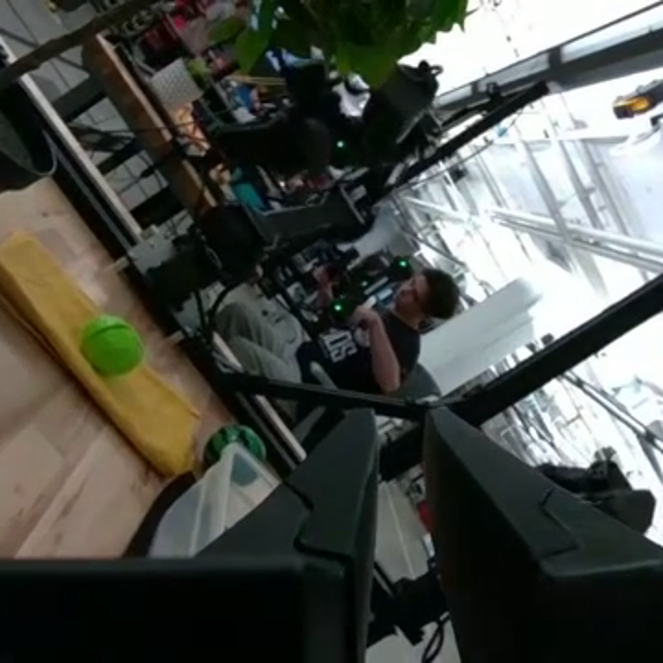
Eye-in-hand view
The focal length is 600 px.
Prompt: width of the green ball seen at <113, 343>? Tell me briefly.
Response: Just about 0.045 m.

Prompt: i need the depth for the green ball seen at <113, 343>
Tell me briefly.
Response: Maybe 0.498 m.

